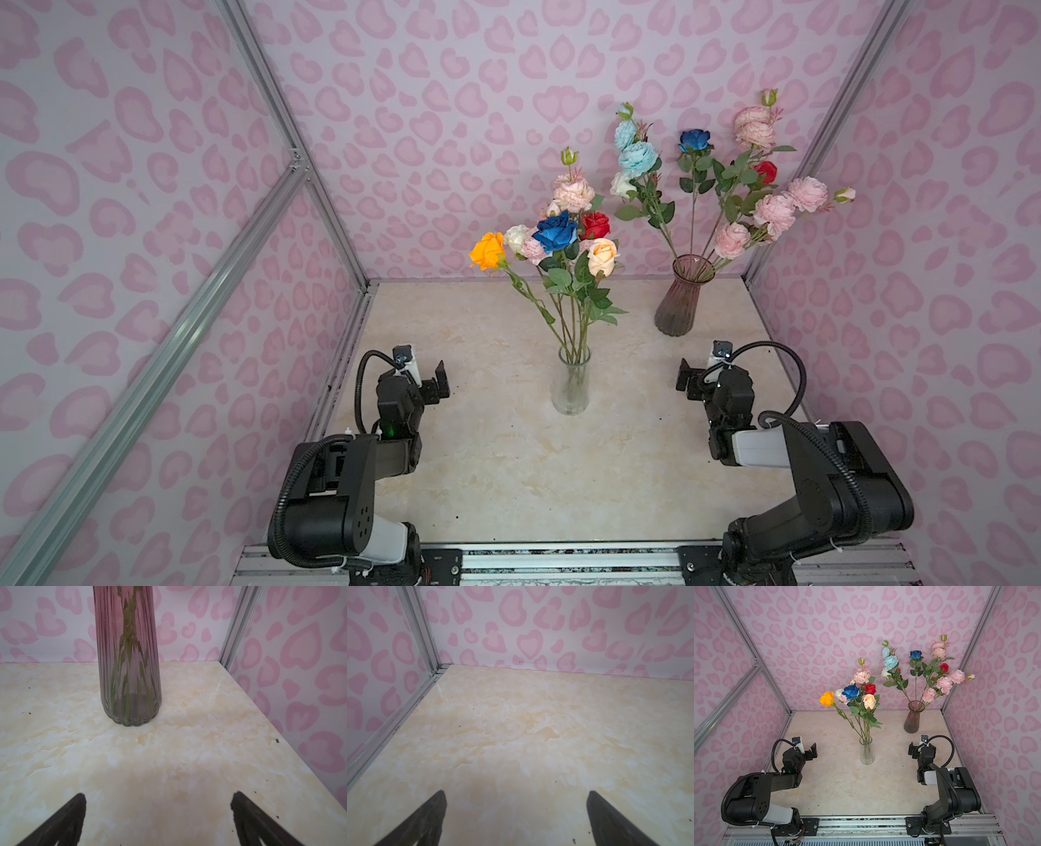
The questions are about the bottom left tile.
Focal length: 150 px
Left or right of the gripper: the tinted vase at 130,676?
Left, as far as I can tell.

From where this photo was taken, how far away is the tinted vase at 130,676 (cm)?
Its depth is about 19.2 centimeters.

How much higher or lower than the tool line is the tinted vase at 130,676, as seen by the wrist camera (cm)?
About 4.6 centimeters up.

